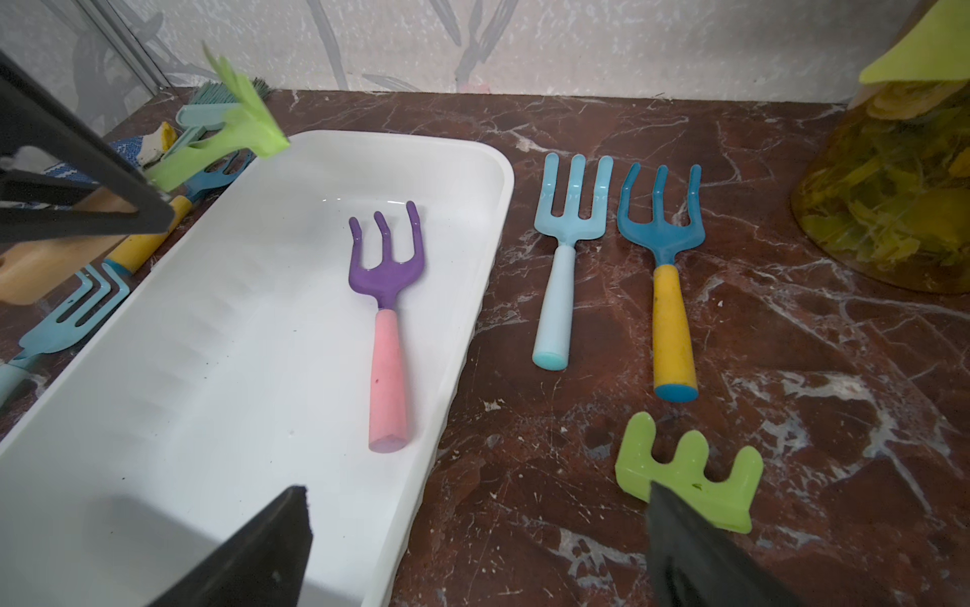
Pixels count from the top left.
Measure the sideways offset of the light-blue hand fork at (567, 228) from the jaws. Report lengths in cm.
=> 8.4cm right.
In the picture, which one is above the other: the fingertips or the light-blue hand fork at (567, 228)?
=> The light-blue hand fork at (567, 228).
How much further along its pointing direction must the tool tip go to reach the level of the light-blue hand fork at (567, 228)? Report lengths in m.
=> 0.250m.
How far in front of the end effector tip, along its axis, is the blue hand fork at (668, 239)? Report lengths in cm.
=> 22.9cm.
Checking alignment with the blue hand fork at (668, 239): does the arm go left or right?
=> Right.
